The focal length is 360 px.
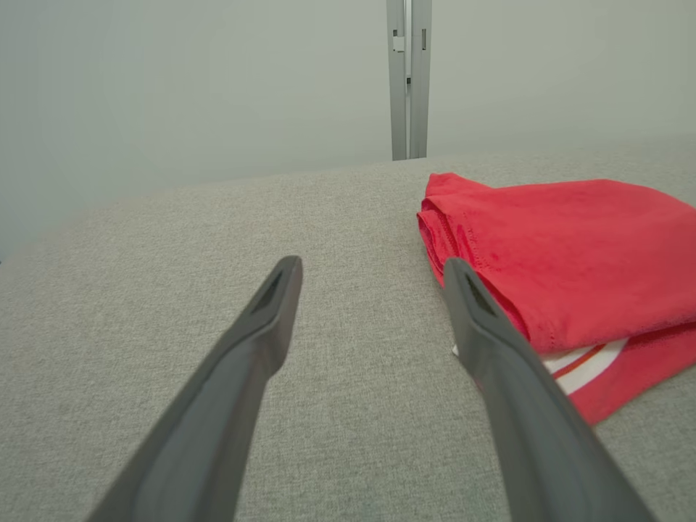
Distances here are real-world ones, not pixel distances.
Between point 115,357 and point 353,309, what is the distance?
162mm

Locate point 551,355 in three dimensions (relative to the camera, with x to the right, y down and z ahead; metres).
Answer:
(0.107, 0.050, 0.181)

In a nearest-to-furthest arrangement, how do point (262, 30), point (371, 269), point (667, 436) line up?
point (667, 436) < point (371, 269) < point (262, 30)

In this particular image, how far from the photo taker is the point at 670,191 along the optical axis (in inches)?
12.99

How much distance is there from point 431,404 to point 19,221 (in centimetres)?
102.6

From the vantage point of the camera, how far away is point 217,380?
0.067m

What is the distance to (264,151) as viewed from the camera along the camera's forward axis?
29.88 inches

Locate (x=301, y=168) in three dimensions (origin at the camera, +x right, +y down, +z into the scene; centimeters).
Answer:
(-10.3, -20.7, 78.5)

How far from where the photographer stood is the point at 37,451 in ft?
0.642

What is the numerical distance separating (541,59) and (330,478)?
82.2cm

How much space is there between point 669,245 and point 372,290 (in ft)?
0.661

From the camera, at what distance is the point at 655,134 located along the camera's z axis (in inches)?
30.87

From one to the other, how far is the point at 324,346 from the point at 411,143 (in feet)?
2.111

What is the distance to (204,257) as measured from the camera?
31.5cm

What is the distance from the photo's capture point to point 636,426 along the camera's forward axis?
17.4 centimetres

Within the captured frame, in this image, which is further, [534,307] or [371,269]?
[371,269]

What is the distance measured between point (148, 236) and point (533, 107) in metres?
0.771

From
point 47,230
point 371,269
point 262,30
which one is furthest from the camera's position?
point 262,30

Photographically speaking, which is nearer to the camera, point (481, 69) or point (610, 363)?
point (610, 363)

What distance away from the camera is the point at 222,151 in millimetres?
751

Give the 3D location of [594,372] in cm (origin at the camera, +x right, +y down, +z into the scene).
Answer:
(13.0, 5.9, 18.0)

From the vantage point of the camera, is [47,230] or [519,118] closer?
[47,230]

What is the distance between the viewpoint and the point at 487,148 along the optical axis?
77.8 cm
